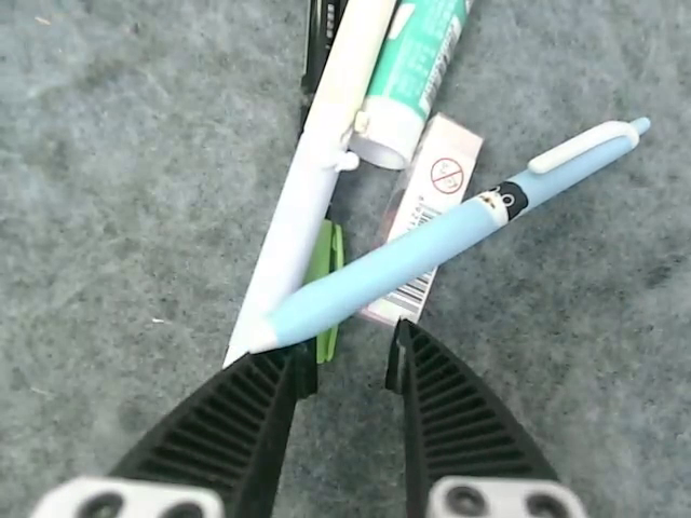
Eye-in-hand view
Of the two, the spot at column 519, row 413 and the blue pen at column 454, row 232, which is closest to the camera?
the blue pen at column 454, row 232
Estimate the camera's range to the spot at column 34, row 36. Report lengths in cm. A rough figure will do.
13 centimeters
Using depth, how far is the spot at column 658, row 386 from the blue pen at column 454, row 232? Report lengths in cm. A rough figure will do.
9 centimeters
